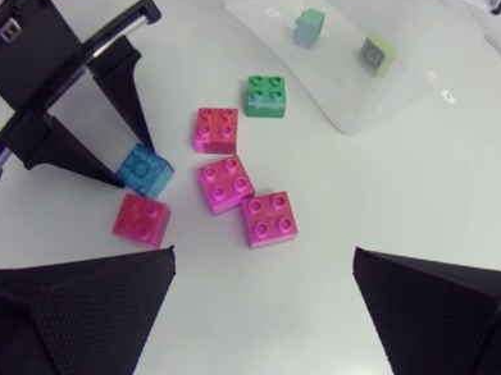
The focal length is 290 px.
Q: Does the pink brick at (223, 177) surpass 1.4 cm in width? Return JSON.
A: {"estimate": true}
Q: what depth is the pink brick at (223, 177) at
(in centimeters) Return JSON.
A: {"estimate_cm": 20.1}
